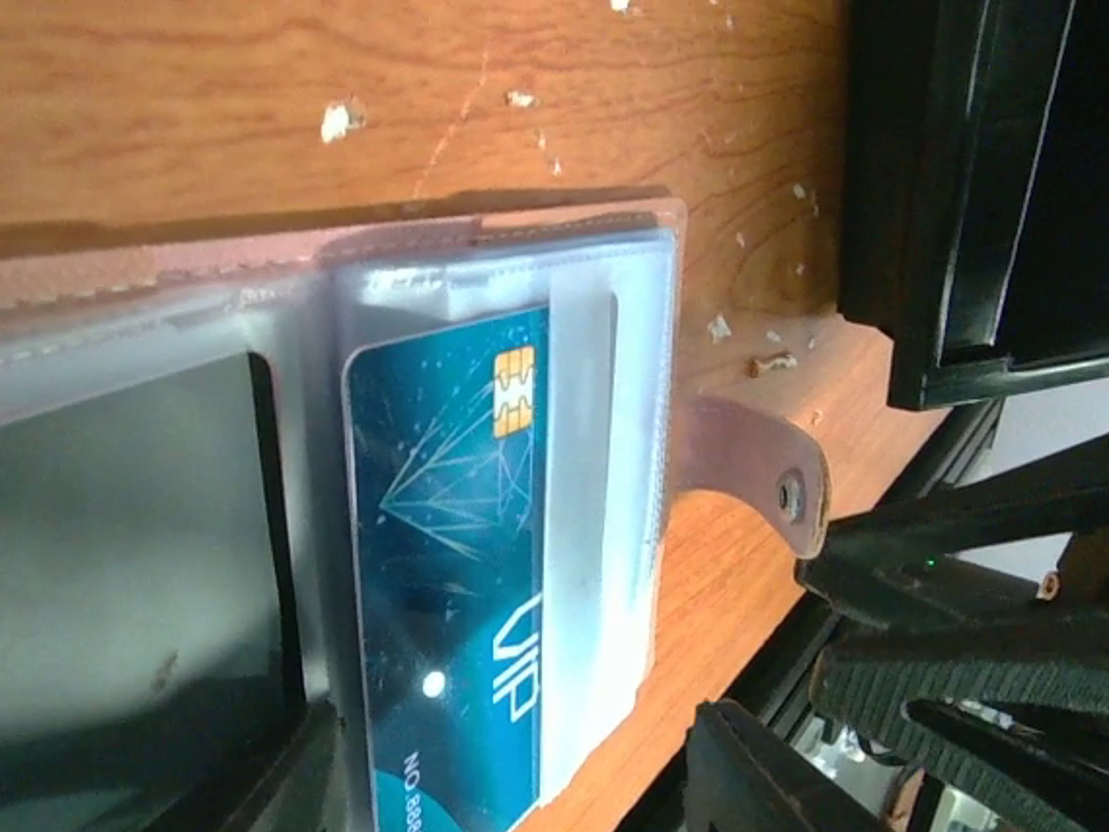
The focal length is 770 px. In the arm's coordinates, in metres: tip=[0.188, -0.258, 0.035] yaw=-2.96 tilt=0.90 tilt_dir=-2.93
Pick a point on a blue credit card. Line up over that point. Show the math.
Blue credit card: at (451, 585)
Going straight down, the gripper lands at: (428, 700)
Gap right in the picture: about 0.006 m
Gap up in the picture: about 0.015 m
Picture right, in the arm's axes = (cos(yaw), sin(yaw)) = (cos(-2.96), sin(-2.96)) = (-0.984, -0.181)
Picture up, in the arm's axes = (-sin(yaw), cos(yaw)) = (0.181, -0.984)
Move = gap right * picture right + gap up * picture up = 0.006 * (-0.984, -0.181) + 0.015 * (0.181, -0.984) = (-0.003, -0.016) m
Goal = tip + move = (0.188, -0.258) + (-0.003, -0.016) = (0.185, -0.274) m
Distance to move = sqrt((-0.003)^2 + (-0.016)^2) = 0.016 m
Lined up already (within 0.02 m)? 0.016 < 0.02, so yes
